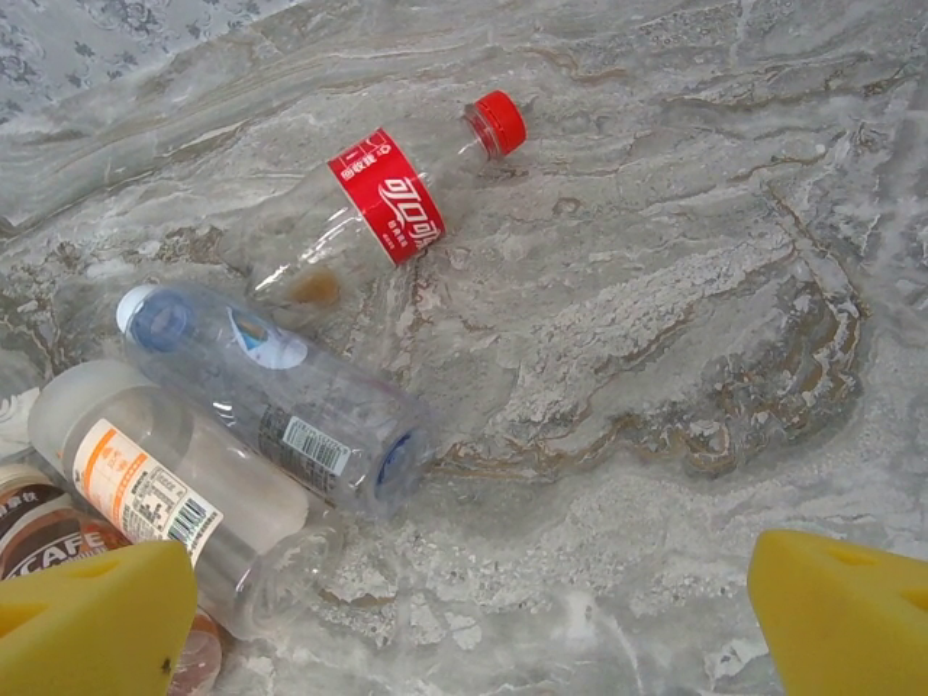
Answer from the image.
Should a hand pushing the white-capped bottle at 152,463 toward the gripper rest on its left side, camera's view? yes
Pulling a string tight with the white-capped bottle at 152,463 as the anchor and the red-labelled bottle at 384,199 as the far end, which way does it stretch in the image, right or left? right
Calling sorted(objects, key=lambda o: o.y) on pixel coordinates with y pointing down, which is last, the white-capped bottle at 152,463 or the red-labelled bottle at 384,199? the white-capped bottle
